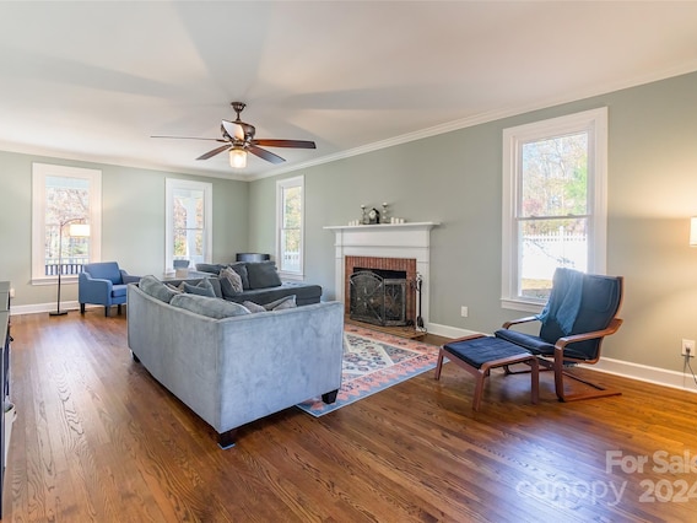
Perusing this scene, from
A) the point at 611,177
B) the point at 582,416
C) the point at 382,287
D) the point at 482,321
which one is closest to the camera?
the point at 582,416

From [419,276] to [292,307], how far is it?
2.72 m

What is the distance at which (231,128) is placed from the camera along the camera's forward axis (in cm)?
339

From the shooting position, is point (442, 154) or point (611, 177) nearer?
point (611, 177)

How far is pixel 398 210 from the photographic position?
538 cm

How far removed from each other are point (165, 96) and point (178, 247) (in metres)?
4.30

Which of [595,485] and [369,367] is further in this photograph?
[369,367]

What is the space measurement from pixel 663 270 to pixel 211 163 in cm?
672

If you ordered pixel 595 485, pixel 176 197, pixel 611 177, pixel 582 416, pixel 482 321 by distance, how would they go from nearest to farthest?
pixel 595 485 → pixel 582 416 → pixel 611 177 → pixel 482 321 → pixel 176 197

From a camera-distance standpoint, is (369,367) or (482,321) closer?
(369,367)

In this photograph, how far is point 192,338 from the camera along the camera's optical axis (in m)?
2.37

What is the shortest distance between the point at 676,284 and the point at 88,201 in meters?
8.08

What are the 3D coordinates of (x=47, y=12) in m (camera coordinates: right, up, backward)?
(-1.99, 1.64, -2.37)

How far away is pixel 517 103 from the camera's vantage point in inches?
157

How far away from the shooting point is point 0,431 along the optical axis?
1514mm

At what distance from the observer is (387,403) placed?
9.34 ft

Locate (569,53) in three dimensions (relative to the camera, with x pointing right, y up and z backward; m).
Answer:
(1.76, 1.65, -2.96)

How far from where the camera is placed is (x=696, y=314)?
10.3 ft

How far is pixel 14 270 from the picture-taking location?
18.7ft

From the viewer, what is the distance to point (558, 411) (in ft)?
9.09

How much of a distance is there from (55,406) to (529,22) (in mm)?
4354

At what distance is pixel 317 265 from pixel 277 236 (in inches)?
55.3

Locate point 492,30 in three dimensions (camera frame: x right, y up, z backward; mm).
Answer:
(1014, 1632, -2610)
